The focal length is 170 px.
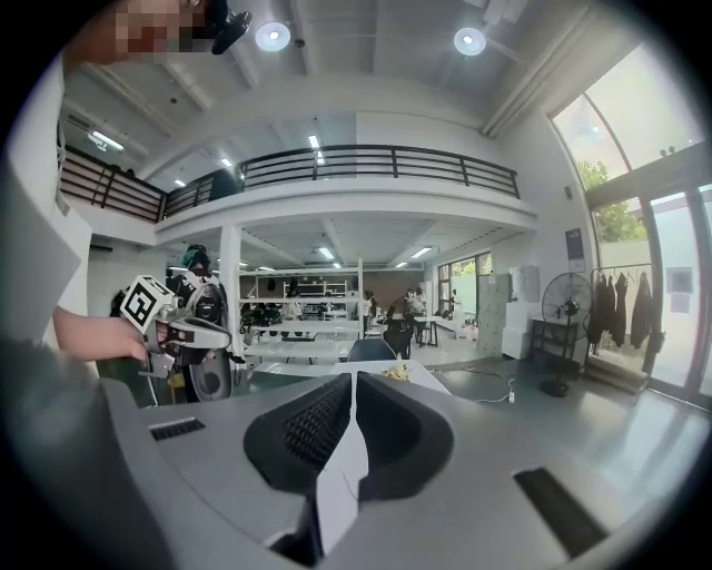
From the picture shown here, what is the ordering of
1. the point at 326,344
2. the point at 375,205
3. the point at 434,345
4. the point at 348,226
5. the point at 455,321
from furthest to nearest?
1. the point at 455,321
2. the point at 434,345
3. the point at 348,226
4. the point at 326,344
5. the point at 375,205

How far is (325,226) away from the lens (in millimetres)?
3140

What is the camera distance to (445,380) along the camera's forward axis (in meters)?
2.20

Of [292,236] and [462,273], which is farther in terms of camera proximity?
[462,273]

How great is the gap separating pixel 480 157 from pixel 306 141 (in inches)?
175.29

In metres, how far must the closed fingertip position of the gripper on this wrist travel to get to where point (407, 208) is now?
2.65

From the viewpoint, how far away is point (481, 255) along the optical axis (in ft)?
14.76

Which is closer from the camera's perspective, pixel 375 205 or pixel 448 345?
pixel 375 205

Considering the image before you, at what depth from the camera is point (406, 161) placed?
2.55 meters

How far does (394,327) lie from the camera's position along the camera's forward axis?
237.0 cm

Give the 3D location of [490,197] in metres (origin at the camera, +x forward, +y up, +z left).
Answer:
(2.214, 1.570, -2.316)

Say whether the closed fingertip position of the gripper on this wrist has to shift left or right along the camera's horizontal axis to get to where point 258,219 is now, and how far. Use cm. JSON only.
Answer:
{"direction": "left", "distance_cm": 153.7}

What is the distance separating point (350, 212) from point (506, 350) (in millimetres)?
3997

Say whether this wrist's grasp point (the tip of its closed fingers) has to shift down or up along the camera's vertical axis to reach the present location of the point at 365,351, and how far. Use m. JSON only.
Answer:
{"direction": "down", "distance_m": 0.529}

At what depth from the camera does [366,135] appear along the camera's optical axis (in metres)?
2.67

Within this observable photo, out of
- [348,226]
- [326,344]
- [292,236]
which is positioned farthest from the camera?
[292,236]

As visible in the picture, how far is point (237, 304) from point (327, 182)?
95.86 inches

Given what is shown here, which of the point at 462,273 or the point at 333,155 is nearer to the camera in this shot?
the point at 333,155

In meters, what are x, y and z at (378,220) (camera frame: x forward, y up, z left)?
(3.269, 1.385, -0.472)

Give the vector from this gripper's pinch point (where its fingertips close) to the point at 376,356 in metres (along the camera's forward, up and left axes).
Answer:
(1.336, -0.564, -0.195)

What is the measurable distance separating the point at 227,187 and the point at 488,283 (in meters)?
6.07

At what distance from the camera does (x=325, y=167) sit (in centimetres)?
258.5

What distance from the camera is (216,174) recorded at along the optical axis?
2514mm

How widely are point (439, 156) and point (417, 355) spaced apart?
4.45m

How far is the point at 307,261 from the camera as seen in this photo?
5.87 m

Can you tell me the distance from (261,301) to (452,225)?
4.14 m

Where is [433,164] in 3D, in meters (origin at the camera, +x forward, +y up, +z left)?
(2.550, 2.336, -1.456)
